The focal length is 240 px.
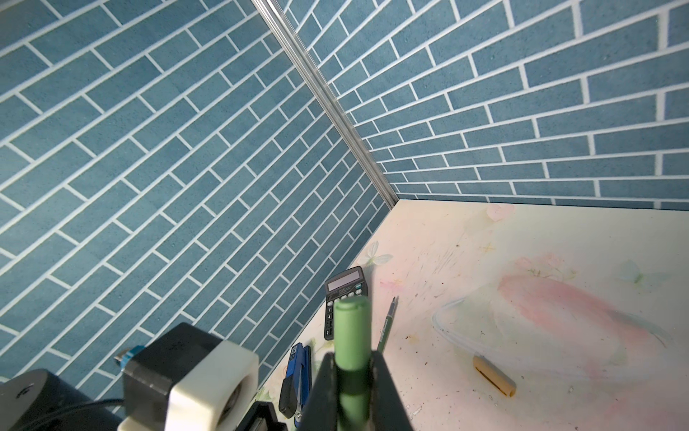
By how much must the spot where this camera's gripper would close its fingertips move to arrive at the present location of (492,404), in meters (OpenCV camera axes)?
(0.189, 0.170, 0.226)

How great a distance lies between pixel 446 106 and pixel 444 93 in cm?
2.5

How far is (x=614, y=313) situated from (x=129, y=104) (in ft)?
2.707

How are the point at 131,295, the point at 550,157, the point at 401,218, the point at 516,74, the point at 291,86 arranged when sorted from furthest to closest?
the point at 401,218, the point at 291,86, the point at 131,295, the point at 550,157, the point at 516,74

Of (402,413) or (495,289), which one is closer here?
(402,413)

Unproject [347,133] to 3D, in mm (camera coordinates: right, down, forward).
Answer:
(-8, -248, 698)

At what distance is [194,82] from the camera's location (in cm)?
50.4

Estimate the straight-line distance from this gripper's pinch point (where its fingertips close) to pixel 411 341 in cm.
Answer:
39.5

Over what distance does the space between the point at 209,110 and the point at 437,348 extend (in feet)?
2.074

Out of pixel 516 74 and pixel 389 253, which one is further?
pixel 389 253

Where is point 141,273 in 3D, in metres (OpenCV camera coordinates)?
(-0.423, 0.090, 0.490)

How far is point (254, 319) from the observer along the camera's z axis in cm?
62.5

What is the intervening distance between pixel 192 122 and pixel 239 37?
0.691 feet

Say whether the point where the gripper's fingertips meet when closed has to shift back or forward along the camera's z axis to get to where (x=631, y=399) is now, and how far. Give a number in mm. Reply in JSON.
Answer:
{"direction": "forward", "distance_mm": 161}

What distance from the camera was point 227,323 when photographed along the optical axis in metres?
0.590

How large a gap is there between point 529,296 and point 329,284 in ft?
1.413

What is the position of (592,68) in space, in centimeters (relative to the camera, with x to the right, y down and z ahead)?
(29.9, -18.3, 30.0)

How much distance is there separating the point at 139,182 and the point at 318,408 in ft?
1.923

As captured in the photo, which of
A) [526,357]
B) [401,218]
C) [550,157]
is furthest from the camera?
[401,218]

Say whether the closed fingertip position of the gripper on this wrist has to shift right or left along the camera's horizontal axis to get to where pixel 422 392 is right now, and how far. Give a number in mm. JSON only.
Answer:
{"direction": "right", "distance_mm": 114}

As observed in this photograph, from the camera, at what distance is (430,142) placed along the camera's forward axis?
0.552 m

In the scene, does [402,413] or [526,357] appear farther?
[526,357]

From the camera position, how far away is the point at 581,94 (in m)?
0.323

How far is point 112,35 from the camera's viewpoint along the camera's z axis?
0.431 meters

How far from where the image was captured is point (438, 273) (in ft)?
1.664

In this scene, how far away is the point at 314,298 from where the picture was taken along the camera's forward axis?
71.6 cm

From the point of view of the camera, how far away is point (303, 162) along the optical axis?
2.146 ft
